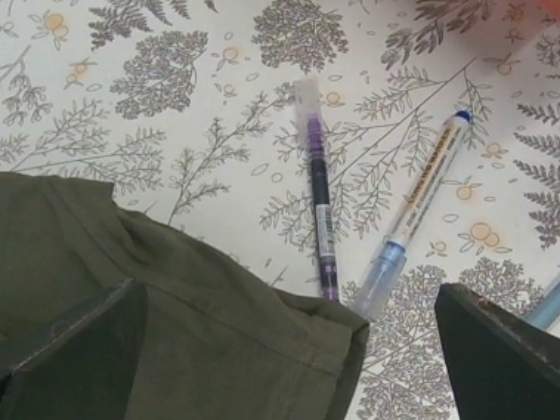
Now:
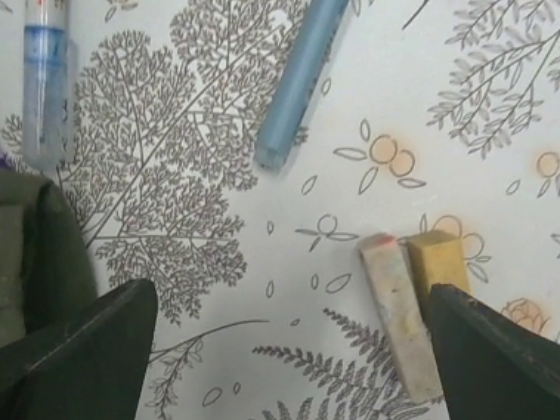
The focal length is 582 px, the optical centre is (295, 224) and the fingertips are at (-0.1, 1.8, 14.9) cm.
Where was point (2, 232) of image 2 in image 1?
[340, 336]
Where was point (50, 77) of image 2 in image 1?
[387, 271]
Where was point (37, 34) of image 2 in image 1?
[394, 247]
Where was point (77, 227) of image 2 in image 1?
[362, 357]
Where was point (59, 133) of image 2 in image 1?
[378, 301]
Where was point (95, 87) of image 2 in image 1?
[404, 287]
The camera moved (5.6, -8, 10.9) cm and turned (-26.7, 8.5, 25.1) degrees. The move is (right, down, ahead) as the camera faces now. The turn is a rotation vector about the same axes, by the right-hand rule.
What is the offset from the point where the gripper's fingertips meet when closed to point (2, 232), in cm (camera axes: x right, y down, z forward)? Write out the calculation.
In image 1: (340, 336)
Lens distortion: small
Corrected for the turn = (340, 336) rotated by (26.7, -8.5, -25.1) degrees = (238, 56)
Shift in x = 238 − 2 = 236 px
Pixels from centre = 238 − 295 = -57 px
Depth = (focal length × move right − pixels from centre × move ahead) / shift = (582 × 5.6 − (-57) × 10.9) / 236 = (3259.2 − (-621.3)) / 236 = 3880.5 / 236 = 16.4 cm
Right of the camera = (x − centre x) × depth / focal length = (2 − 295) × 16.4 / 582 = -8.3 cm
Down from the camera = (y − centre y) × depth / focal length = (232 − 224) × 16.4 / 582 = 0.2 cm
From the fingertips = (right, down, depth) − fingertips = (-8.3, 0.2, 16.4) − (-0.1, 1.8, 14.9) = (-8.2, -1.6, 1.5) cm
Between the fingers? no
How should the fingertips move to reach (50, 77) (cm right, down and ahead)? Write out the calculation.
In image 1: (387, 271)
Lens distortion: small
Corrected for the turn = (387, 271) rotated by (26.7, -8.5, -25.1) degrees = (255, -31)
Shift in x = 255 − 50 = 205 px
Pixels from centre = 255 − 295 = -40 px
Depth = (focal length × move right − pixels from centre × move ahead) / shift = (582 × 5.6 − (-40) × 10.9) / 205 = (3259.2 − (-436)) / 205 = 3695.2 / 205 = 18.0 cm
Right of the camera = (x − centre x) × depth / focal length = (50 − 295) × 18.0 / 582 = -7.6 cm
Down from the camera = (y − centre y) × depth / focal length = (77 − 224) × 18.0 / 582 = -4.5 cm
From the fingertips = (right, down, depth) − fingertips = (-7.6, -4.5, 18.0) − (-0.1, 1.8, 14.9) = (-7.5, -6.3, 3.1) cm
Between the fingers? no
